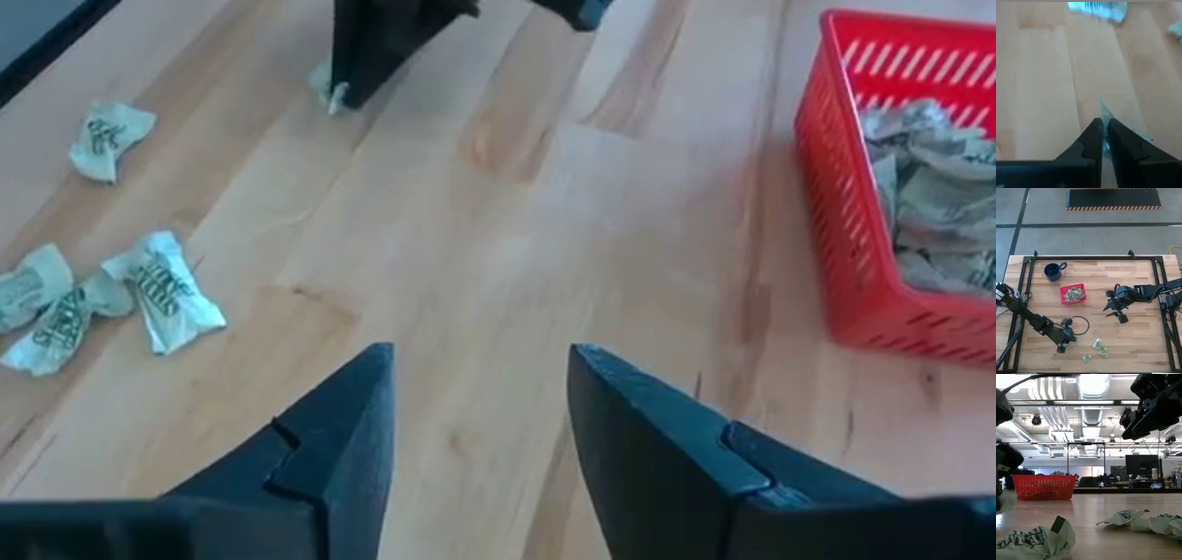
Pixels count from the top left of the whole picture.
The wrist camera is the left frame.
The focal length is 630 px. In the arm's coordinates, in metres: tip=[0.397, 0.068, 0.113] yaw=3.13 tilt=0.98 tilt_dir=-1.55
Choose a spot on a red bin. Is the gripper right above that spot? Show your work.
Red bin: pixel (930, 199)
Spot straight below the gripper: (484, 537)
Offset right in the image ≈ 0.180 m
Offset up in the image ≈ 0.117 m
Image right, in the arm's axes = (cos(yaw), sin(yaw)) = (cos(3.13), sin(3.13)) = (-1.000, 0.012)
Image up, in the arm's axes = (-sin(yaw), cos(yaw)) = (-0.012, -1.000)
Move = offset right × image right + offset up × image up = 0.180 × (-1.000, 0.012) + 0.117 × (-0.012, -1.000) = (-0.181, -0.115) m
Goal = tip + move = (0.397, 0.068) + (-0.181, -0.115) = (0.216, -0.047) m
Length of the move = √((-0.181)² + (-0.115)²) = 0.214 m
Lined up (within 0.02 m)? 0.214 ≥ 0.02, so no
